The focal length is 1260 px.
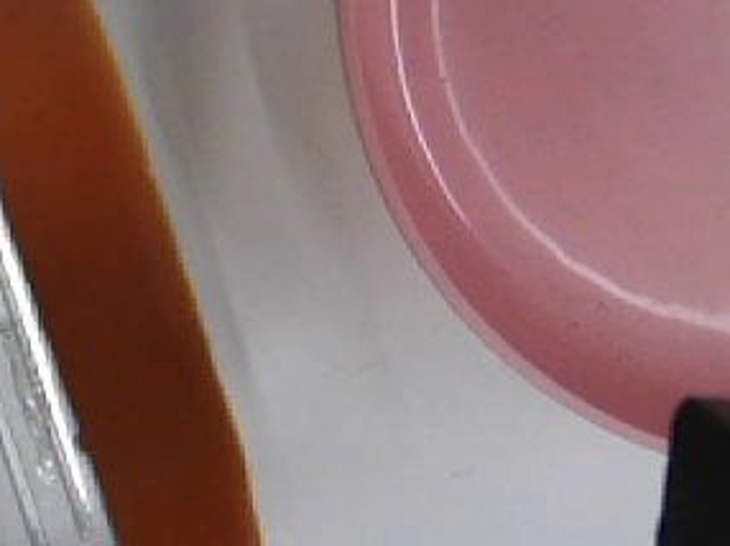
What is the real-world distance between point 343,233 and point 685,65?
0.09 meters

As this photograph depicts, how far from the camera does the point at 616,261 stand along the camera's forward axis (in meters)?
0.29

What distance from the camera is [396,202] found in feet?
0.85

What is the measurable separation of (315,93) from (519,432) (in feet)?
0.31

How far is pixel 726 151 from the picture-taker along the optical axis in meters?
0.29

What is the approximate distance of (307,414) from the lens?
0.972 feet

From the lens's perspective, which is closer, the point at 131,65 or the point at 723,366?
the point at 131,65

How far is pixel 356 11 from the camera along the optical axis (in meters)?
0.26

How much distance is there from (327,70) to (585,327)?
0.08 metres

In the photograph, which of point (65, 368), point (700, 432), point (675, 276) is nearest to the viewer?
point (700, 432)

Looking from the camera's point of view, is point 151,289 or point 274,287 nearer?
point 151,289

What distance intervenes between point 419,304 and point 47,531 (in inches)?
3.97

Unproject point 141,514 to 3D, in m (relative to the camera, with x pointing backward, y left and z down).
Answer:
(-0.155, 0.027, 0.029)

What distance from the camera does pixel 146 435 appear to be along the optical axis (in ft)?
0.50

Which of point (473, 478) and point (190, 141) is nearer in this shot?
point (190, 141)

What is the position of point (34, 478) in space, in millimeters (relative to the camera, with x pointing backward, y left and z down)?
(-290, 76, 47)

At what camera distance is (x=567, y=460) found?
1.007 ft

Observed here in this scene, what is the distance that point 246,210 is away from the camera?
0.937ft

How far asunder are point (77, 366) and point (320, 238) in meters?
0.14

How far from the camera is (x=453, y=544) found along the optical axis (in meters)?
0.31

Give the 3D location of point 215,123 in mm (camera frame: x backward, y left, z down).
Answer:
(-281, 34, -34)

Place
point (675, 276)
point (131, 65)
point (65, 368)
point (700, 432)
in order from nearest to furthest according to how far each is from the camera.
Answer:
point (700, 432) → point (65, 368) → point (131, 65) → point (675, 276)

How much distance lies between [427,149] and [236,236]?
48 millimetres
